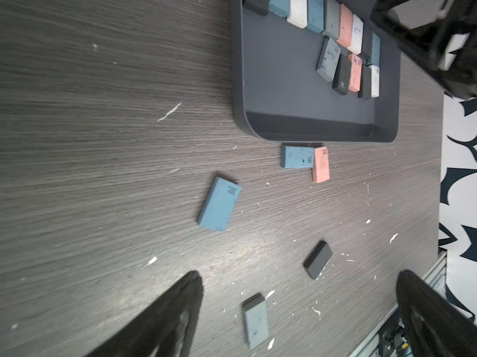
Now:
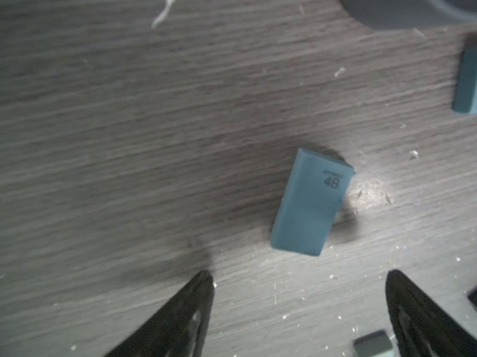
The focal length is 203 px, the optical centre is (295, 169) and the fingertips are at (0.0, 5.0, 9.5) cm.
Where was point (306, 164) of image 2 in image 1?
[220, 182]
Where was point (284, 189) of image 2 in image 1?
[207, 196]
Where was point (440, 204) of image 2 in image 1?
[281, 209]
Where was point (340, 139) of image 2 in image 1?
[235, 174]
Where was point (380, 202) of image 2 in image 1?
[253, 206]
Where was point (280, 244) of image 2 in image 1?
[203, 225]
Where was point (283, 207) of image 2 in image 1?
[206, 204]
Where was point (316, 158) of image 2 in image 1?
[224, 180]
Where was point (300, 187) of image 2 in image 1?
[216, 194]
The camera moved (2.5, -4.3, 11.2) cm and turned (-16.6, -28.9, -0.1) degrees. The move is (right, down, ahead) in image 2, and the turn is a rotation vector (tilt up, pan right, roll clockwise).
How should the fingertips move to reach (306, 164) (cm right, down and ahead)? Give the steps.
Same point in image 1: (220, 182)
Lens distortion: small
Without the rotation = (220, 182) rotated by (16.6, 28.9, 0.1) degrees = (326, 122)
Disparity in y = 122 - 164 = -42 px
Pixels from centre = 122 - 169 = -47 px
Depth = (focal length × move down - pixels from centre × move ahead) / disparity = (203 × (-4.3) - (-47) × 11.2) / (-42) = (-872.9 - (-526.4)) / (-42) = -346.5 / (-42) = 8.2 cm
Right of the camera = (x - centre x) × depth / focal length = (306 - 295) × 8.2 / 203 = 0.4 cm
Down from the camera = (y - centre y) × depth / focal length = (164 - 169) × 8.2 / 203 = -0.2 cm
From the fingertips = (right, down, depth) - fingertips = (0.4, -0.2, 8.2) - (0.0, 5.0, 9.5) = (0.4, -5.2, -1.3) cm
Would closing now pinch that exact spot? no
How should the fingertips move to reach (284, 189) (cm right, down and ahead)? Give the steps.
Same point in image 1: (207, 196)
Lens distortion: small
Without the rotation = (207, 196) rotated by (16.6, 28.9, 0.1) degrees = (315, 136)
Disparity in y = 136 - 189 = -53 px
Pixels from centre = 136 - 169 = -33 px
Depth = (focal length × move down - pixels from centre × move ahead) / disparity = (203 × (-4.3) - (-33) × 11.2) / (-53) = (-872.9 - (-369.6)) / (-53) = -503.3 / (-53) = 9.5 cm
Right of the camera = (x - centre x) × depth / focal length = (284 - 295) × 9.5 / 203 = -0.5 cm
Down from the camera = (y - centre y) × depth / focal length = (189 - 169) × 9.5 / 203 = 0.9 cm
From the fingertips = (right, down, depth) - fingertips = (-0.5, 0.9, 9.5) - (0.0, 5.0, 9.5) = (-0.5, -4.1, 0.0) cm
Would closing now pinch that exact spot? no
